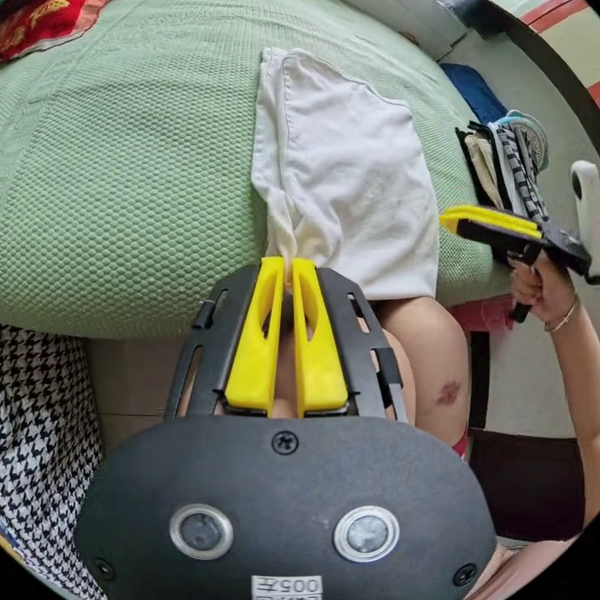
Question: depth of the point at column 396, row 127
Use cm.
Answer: Roughly 31.8 cm

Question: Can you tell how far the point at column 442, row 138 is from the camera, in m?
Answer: Roughly 0.435 m

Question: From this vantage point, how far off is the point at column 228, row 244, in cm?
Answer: Roughly 21.2 cm

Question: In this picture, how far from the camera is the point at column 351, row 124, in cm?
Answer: Roughly 27.3 cm

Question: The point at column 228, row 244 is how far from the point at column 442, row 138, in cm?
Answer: Roughly 63.2 cm

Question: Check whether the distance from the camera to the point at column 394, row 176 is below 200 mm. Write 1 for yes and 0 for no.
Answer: 0

